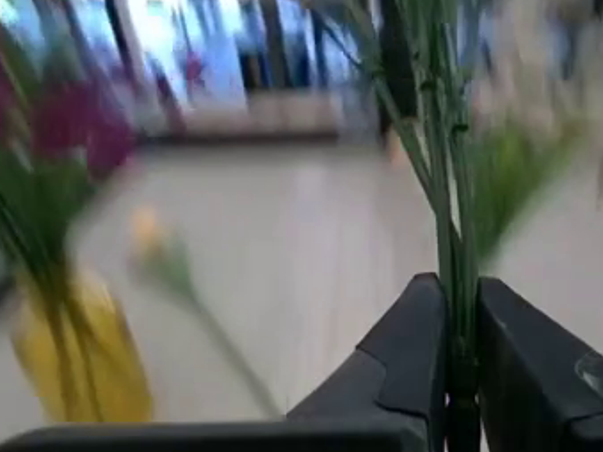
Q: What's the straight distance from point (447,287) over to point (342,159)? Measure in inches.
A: 27.4
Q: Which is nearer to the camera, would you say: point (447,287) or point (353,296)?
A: point (447,287)
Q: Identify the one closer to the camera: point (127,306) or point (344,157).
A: point (127,306)
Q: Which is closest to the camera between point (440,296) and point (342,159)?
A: point (440,296)
